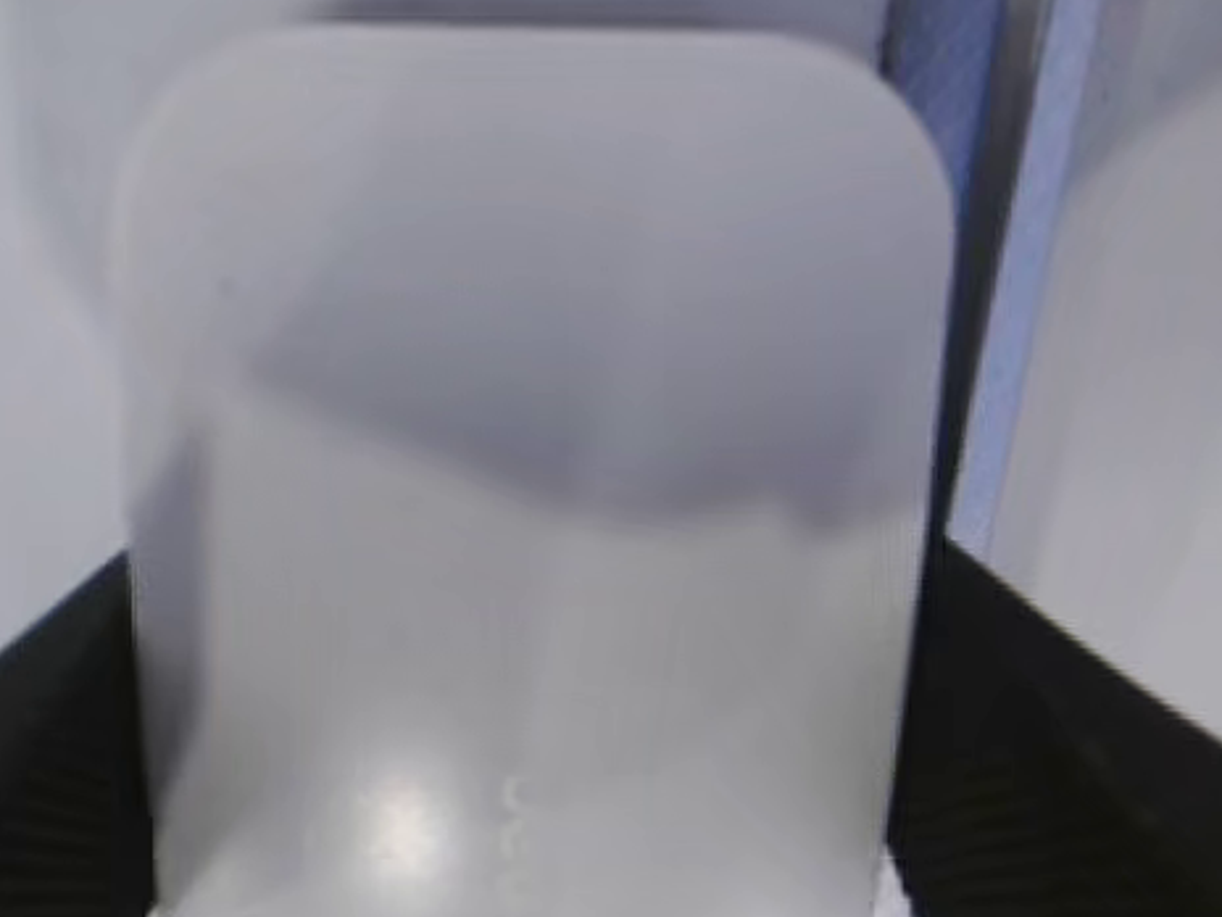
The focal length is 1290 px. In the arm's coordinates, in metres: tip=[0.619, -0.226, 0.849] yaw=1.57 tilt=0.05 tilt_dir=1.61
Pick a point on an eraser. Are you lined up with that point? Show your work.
Eraser: at (533, 504)
Spot straight below the gripper: (525, 618)
Error right in the picture ≈ -0.001 m
Error up in the picture ≈ 0.023 m
Picture right, in the arm's axes = (cos(yaw), sin(yaw)) = (cos(1.57), sin(1.57)) = (0.001, 1.000)
Picture up, in the arm's axes = (-sin(yaw), cos(yaw)) = (-1.000, 0.001)
Move = error right × picture right + error up × picture up = -0.001 × (0.001, 1.000) + 0.023 × (-1.000, 0.001) = (-0.023, -0.001) m
Target = tip + move = (0.619, -0.226) + (-0.023, -0.001) = (0.596, -0.227) m
Distance to move = √((-0.023)² + (-0.001)²) = 0.023 m
Lined up (within 0.02 m)? 0.023 ≥ 0.02, so no
